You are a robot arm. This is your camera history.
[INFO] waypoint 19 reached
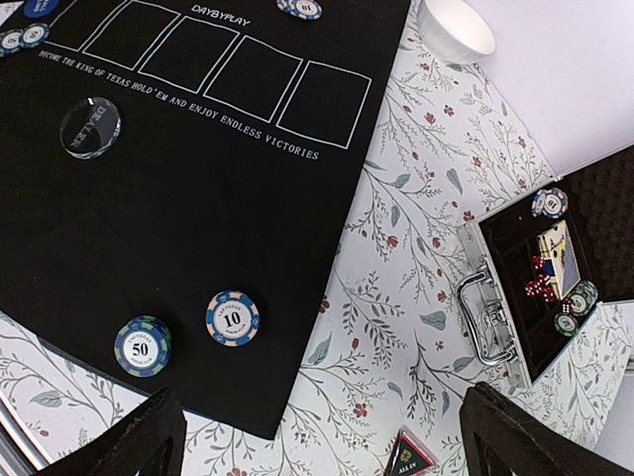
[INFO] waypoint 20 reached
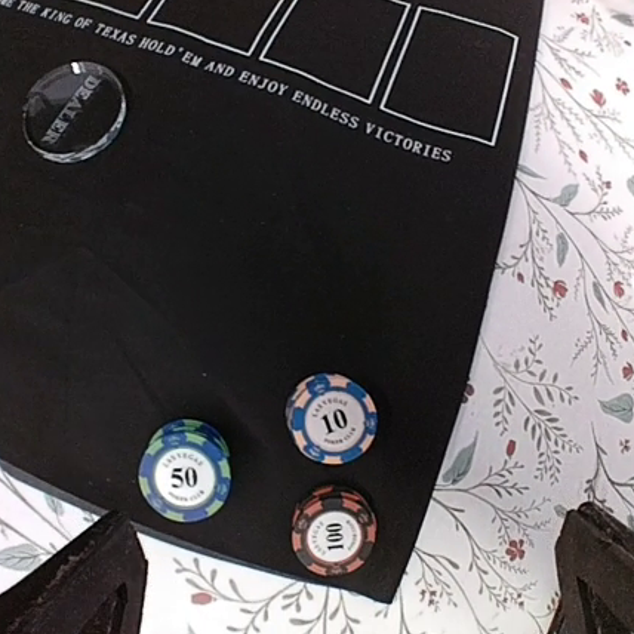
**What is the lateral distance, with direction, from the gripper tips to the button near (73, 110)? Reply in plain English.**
14.8 cm left or so.

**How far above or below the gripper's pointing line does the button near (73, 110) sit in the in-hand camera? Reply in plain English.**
Offset is 7.2 cm up.

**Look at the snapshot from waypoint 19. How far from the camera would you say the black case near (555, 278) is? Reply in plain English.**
Approximately 35.5 cm.

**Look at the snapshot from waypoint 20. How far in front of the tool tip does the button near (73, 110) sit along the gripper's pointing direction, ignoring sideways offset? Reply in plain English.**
About 19.2 cm.

